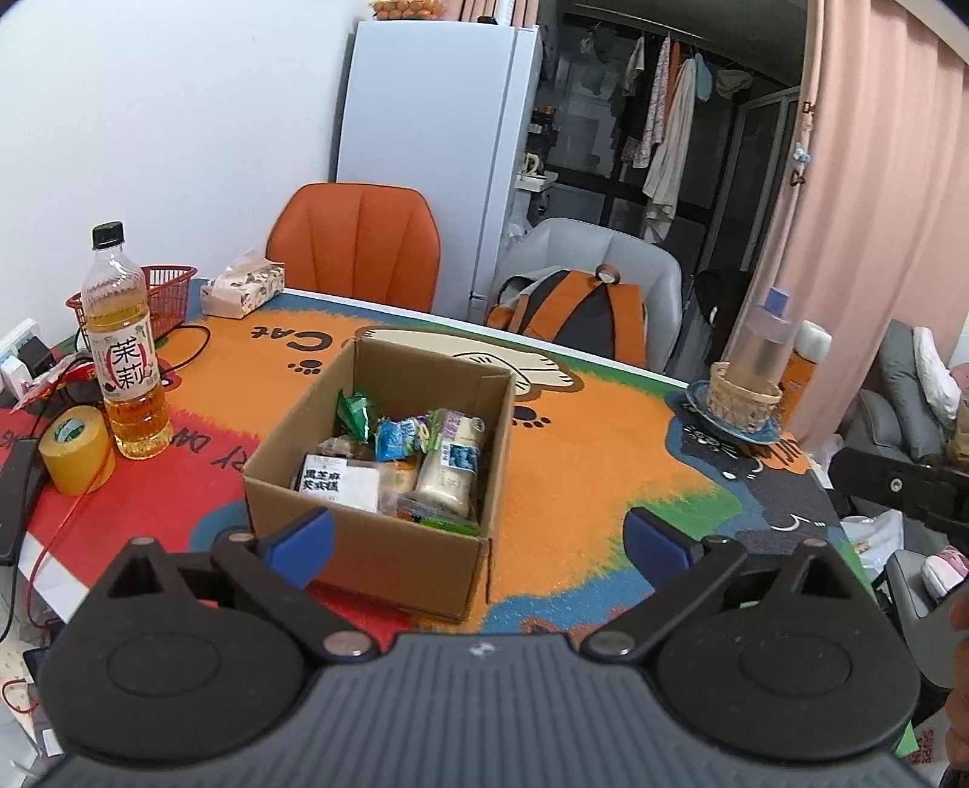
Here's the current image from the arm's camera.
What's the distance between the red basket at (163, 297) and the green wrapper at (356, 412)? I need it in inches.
16.5in.
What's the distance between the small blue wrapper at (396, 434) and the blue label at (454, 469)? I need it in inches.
2.4in.
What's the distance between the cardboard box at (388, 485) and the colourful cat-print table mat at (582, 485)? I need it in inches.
8.3in.
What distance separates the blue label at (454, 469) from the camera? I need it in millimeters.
340mm.
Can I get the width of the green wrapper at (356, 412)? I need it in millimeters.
37mm.
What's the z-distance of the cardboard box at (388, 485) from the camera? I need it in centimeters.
32.3cm.
